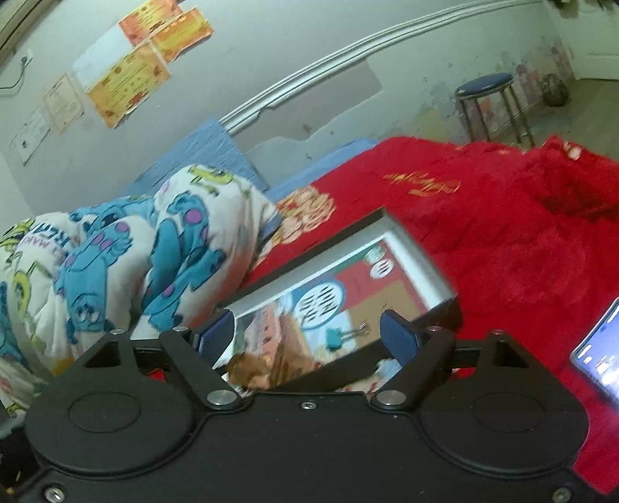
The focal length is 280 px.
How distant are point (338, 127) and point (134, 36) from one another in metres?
1.099

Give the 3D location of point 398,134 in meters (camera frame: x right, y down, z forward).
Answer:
(0.448, -0.536, 1.305)

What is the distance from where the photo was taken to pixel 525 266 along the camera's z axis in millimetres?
225

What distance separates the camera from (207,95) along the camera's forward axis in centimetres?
109.2

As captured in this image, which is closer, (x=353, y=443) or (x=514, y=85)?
(x=353, y=443)

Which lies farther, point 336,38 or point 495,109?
point 495,109

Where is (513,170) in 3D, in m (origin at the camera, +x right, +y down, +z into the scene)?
(0.309, -0.109, 0.342)

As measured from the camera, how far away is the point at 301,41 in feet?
3.551

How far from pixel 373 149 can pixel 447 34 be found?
3.743 feet

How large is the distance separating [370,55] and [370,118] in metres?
0.327

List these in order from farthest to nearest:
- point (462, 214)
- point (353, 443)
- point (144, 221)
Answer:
point (144, 221) > point (462, 214) > point (353, 443)

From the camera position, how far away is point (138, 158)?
1.117 meters

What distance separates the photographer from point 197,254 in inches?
19.60

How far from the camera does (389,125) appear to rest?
4.204ft

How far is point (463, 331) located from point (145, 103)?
138.3 centimetres

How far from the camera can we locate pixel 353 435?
0.045 meters

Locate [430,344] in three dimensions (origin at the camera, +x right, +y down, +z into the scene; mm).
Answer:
(38, 31, 80)

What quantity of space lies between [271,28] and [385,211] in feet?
3.768

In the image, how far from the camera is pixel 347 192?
0.634 metres

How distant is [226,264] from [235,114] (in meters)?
0.884

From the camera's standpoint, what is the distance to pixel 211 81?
107.3cm

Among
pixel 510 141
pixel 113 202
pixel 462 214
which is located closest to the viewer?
pixel 462 214
